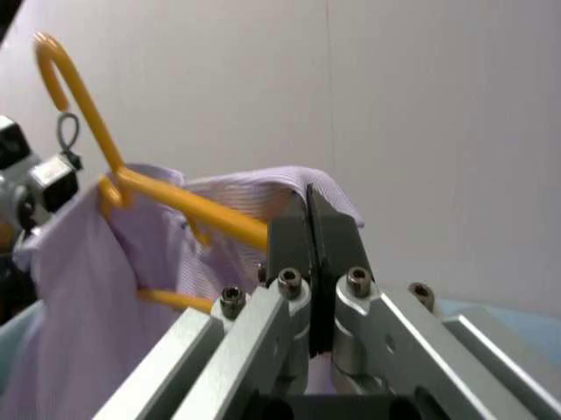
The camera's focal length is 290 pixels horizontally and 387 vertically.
Pixel x=337, y=170 sits 0.648 m from the camera.
